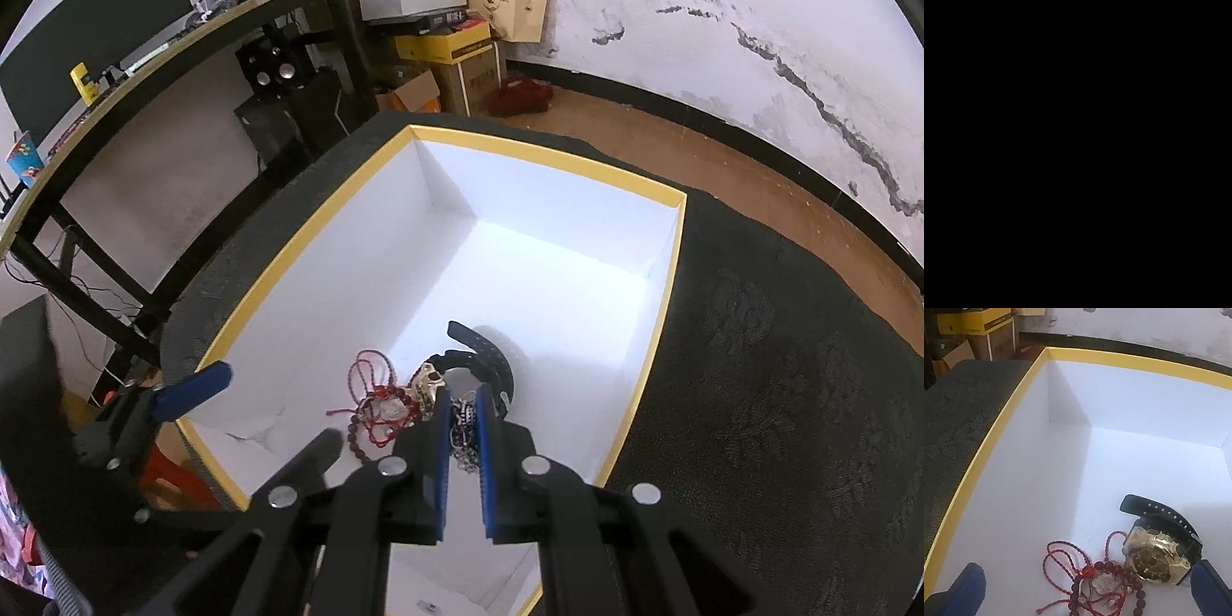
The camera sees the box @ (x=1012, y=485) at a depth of 22.3 centimeters.
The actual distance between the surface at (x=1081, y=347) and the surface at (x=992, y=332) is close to 62.3 centimeters.
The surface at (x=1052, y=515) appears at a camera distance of 25.7 centimeters.
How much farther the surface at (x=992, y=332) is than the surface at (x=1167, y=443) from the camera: 79.7 centimeters.
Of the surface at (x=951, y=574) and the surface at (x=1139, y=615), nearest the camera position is the surface at (x=951, y=574).
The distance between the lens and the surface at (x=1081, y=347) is 159.2 centimeters.
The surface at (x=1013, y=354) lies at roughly 140.4 centimeters from the camera.
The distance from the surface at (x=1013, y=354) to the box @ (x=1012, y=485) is 136.2 centimeters.
